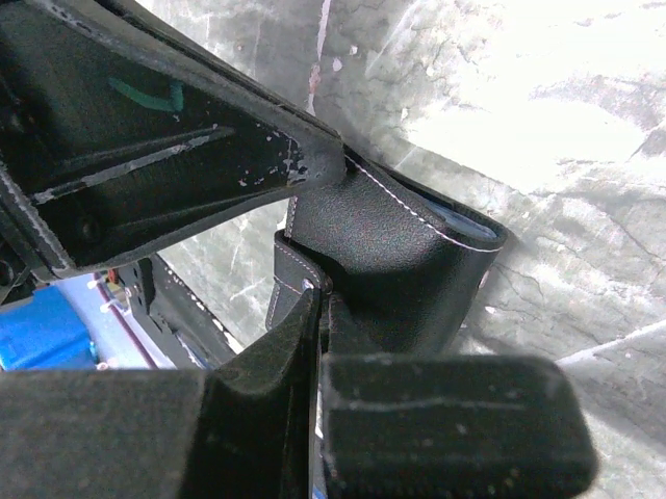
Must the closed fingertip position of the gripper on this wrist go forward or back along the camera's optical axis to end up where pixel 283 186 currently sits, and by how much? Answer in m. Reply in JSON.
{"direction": "back", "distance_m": 0.028}

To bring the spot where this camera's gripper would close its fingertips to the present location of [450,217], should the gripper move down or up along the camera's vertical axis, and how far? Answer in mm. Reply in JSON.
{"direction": "up", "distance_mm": 25}

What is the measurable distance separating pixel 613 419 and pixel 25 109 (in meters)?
0.17

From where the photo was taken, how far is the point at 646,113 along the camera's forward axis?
0.09 m

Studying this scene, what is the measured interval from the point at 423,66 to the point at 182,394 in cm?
11.2

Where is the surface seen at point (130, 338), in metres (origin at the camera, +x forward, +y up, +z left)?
(0.447, -0.101, 0.231)

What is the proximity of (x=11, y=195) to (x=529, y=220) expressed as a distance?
0.13 metres

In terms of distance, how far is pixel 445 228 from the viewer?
0.371 ft

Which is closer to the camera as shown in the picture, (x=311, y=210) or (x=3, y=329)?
(x=311, y=210)

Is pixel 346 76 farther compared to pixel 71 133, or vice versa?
pixel 346 76

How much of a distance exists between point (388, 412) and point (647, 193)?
3.68 inches

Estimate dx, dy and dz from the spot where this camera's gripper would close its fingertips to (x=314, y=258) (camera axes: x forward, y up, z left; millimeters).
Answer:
(3, 12, 7)

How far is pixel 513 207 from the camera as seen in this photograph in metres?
0.11

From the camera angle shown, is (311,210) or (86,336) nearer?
(311,210)

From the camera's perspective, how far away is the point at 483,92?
10.8 cm

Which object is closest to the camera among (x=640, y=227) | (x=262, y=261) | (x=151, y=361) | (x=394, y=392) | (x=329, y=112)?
(x=394, y=392)

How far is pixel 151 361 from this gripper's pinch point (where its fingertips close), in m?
0.35

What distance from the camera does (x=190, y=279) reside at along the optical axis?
29.3 centimetres

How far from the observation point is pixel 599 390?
0.382 ft

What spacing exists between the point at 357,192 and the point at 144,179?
62 mm

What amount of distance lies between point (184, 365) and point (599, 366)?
0.33 m

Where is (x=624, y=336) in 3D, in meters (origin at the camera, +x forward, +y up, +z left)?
(0.107, -0.024, -0.075)

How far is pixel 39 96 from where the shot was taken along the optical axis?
0.304 ft

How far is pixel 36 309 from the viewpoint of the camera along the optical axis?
0.65 meters

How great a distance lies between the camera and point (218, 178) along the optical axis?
4.58 inches

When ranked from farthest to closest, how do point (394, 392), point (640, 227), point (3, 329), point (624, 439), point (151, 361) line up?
point (3, 329)
point (151, 361)
point (624, 439)
point (640, 227)
point (394, 392)

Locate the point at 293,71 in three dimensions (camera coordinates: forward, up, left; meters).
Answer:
(0.151, 0.065, 0.017)
